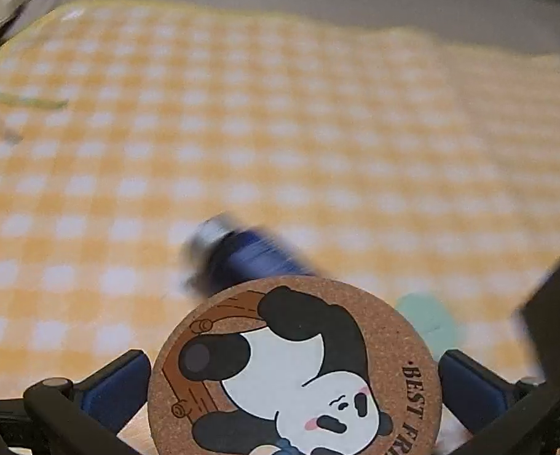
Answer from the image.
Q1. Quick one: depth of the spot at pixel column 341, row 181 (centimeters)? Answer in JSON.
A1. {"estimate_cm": 36.6}

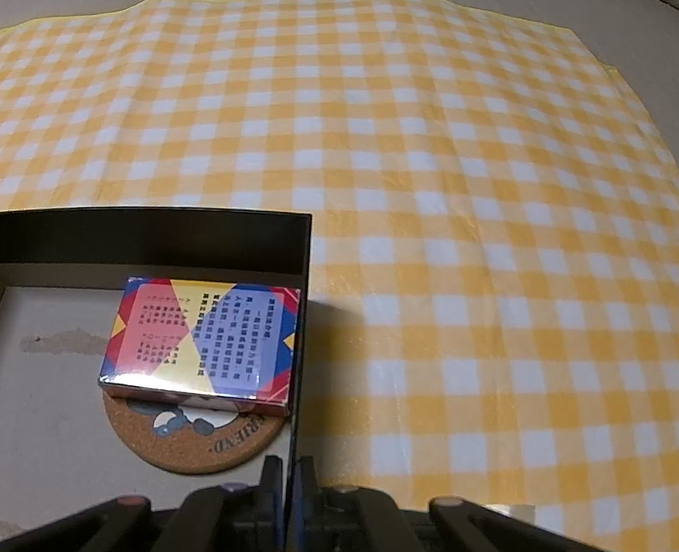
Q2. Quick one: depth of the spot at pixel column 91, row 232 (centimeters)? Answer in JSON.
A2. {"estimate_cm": 21.9}

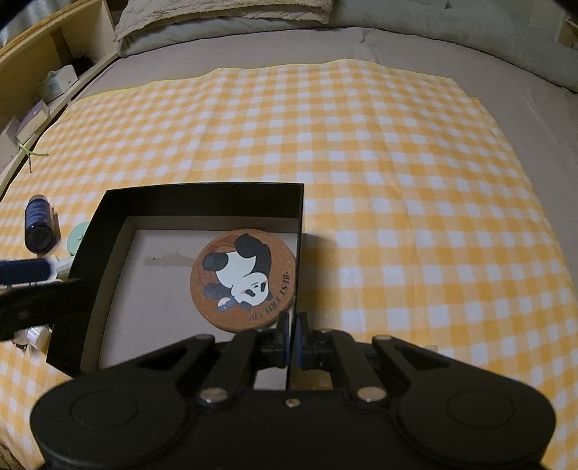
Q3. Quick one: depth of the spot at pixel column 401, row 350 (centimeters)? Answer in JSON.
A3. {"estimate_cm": 8.3}

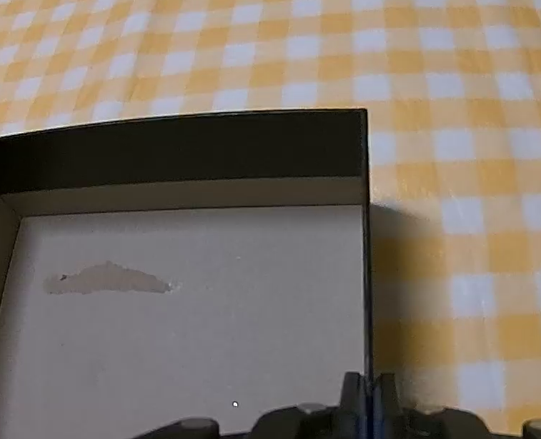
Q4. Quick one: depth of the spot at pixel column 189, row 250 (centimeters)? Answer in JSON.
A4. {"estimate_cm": 25.2}

